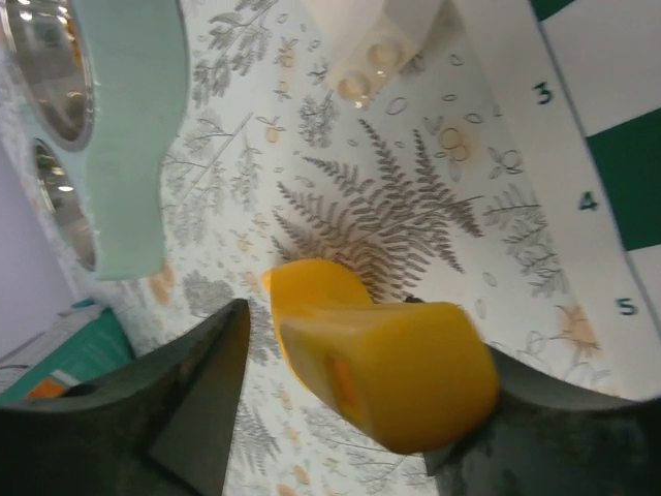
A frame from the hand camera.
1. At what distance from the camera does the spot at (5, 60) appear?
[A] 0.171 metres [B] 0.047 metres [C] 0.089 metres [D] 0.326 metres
[D] 0.326 metres
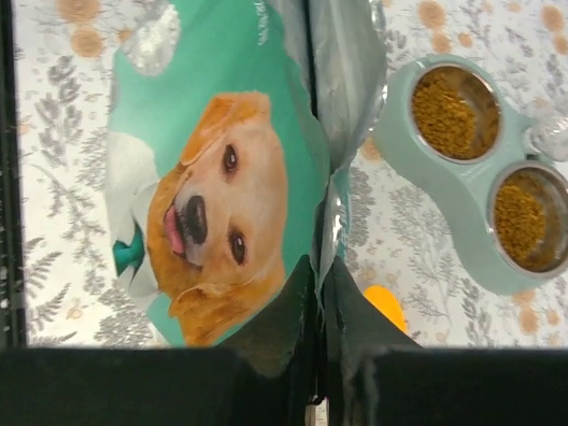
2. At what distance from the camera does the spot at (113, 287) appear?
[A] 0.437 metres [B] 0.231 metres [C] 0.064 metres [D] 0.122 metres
[A] 0.437 metres
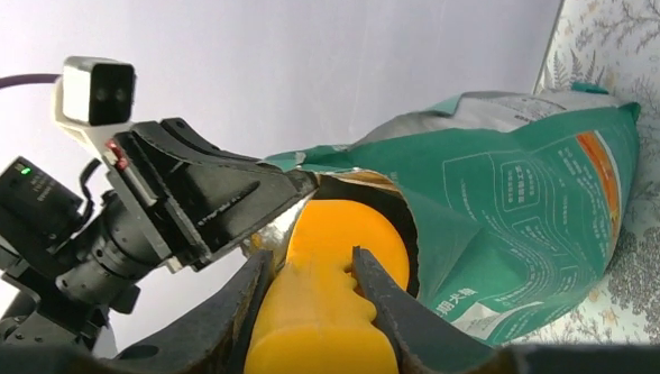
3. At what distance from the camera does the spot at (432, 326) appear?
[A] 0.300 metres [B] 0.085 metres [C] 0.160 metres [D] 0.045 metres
[B] 0.085 metres
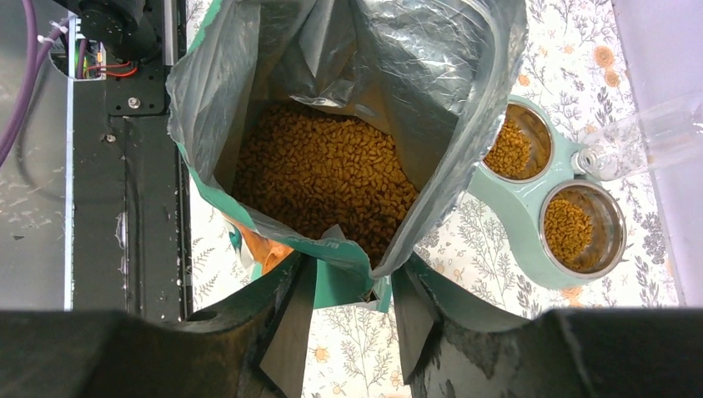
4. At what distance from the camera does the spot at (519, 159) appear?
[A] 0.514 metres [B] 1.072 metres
[A] 0.514 metres
